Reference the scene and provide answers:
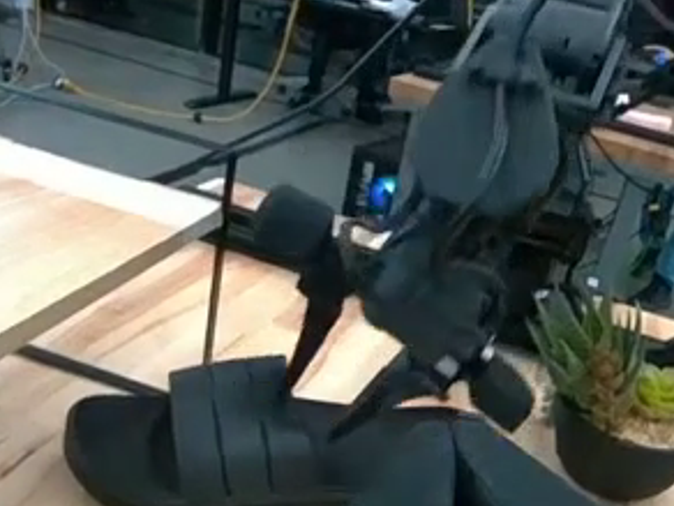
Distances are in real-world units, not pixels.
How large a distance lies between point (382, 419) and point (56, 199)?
0.24 meters

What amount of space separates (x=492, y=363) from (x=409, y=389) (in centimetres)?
4.9

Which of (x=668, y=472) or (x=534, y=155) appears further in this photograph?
(x=668, y=472)

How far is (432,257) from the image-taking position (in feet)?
1.21

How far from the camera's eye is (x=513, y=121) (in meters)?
0.33

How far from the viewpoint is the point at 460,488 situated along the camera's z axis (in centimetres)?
8.2

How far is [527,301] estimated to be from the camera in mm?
666

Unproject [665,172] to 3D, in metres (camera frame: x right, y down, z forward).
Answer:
(0.812, -0.198, 1.813)

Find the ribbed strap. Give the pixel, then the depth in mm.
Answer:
(250,421), 414 mm

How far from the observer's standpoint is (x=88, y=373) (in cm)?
53.1

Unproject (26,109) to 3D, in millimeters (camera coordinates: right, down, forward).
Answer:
(-1612, -735, 4096)

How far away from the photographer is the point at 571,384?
483 mm

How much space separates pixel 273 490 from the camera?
0.41 meters

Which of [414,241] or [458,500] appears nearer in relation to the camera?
[458,500]

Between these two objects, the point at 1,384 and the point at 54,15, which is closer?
the point at 1,384

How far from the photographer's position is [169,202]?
1.462 ft

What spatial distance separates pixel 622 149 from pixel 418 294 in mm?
1638

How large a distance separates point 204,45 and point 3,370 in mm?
5088
